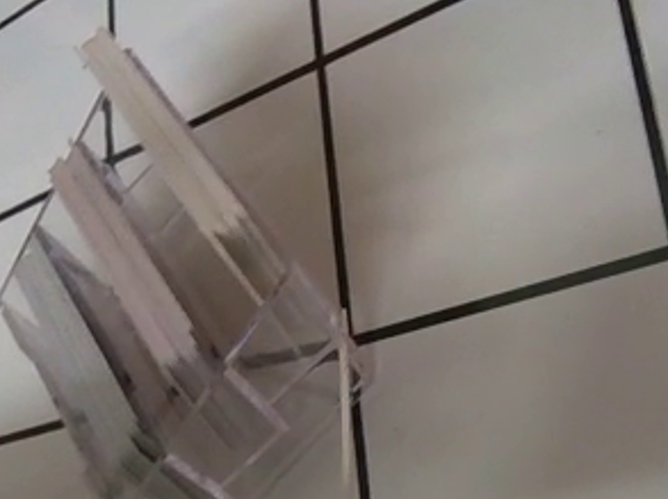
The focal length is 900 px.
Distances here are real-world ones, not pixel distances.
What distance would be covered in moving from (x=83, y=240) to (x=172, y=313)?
2.43 inches

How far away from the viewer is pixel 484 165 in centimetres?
26.8

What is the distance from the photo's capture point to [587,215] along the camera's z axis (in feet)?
0.805

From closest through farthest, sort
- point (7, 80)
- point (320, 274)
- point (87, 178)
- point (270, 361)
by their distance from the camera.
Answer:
point (270, 361)
point (87, 178)
point (320, 274)
point (7, 80)

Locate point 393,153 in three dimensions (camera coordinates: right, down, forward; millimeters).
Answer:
(18, -29, 287)

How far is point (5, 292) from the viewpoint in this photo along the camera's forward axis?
30.3 cm

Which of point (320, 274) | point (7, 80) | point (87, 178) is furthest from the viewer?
point (7, 80)

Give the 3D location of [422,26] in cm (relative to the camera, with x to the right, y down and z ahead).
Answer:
(2.8, -7.0, 29.5)

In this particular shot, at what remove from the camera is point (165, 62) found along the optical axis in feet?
1.187

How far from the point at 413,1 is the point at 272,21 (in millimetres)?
59

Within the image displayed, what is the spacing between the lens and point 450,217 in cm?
26.9

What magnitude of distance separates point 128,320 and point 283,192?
7.6 centimetres

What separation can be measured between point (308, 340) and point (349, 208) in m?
0.059

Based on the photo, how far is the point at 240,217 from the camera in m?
0.208

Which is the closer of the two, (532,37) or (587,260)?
(587,260)

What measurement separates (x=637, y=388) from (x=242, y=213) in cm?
10.7

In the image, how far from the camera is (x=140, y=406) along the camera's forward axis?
0.243 metres

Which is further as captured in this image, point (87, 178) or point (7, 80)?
point (7, 80)

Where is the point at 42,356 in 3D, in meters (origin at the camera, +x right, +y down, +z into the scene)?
(-0.094, 0.035, 0.289)

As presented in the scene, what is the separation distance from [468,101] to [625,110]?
0.049 meters

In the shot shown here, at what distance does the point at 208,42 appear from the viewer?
0.351m

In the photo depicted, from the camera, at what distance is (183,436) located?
0.238 m
